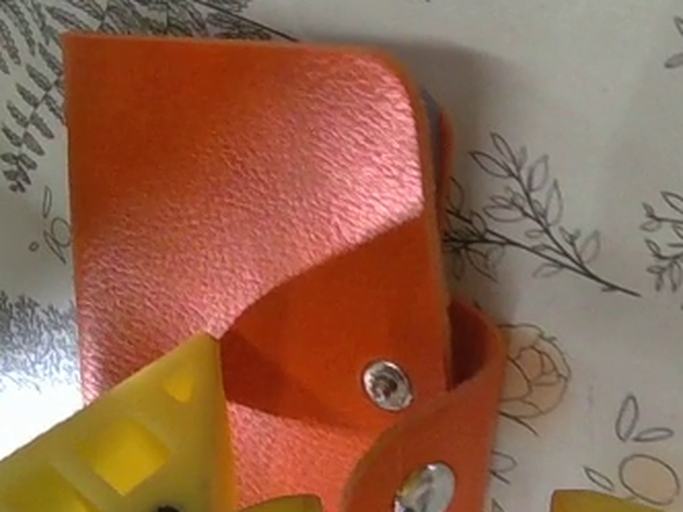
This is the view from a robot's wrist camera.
The depth at the spot at pixel (400, 3) is 12 cm.
The depth at the spot at pixel (280, 276) is 13 cm.
The depth at the spot at pixel (165, 498) is 11 cm.
The depth at the spot at pixel (591, 336) is 12 cm.
The depth at the spot at pixel (367, 38) is 12 cm.
The depth at the spot at pixel (247, 354) is 14 cm.
